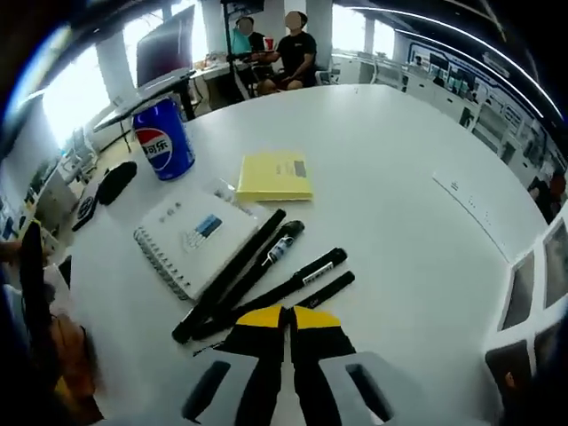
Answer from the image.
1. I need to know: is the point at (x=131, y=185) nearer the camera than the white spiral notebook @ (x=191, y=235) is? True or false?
false
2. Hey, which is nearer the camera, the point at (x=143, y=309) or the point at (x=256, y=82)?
the point at (x=143, y=309)
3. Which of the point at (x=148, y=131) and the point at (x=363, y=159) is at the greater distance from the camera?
the point at (x=363, y=159)
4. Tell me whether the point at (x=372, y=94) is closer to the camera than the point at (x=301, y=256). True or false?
false
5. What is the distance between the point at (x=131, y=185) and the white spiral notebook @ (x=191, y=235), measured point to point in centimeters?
21.7 cm
